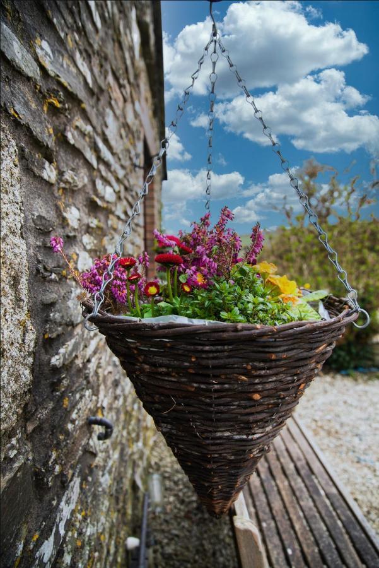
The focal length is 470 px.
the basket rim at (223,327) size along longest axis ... 32.9 cm
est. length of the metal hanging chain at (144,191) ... 48.7 cm
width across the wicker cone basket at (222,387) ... 29.0 cm
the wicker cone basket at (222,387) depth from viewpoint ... 57.0 cm
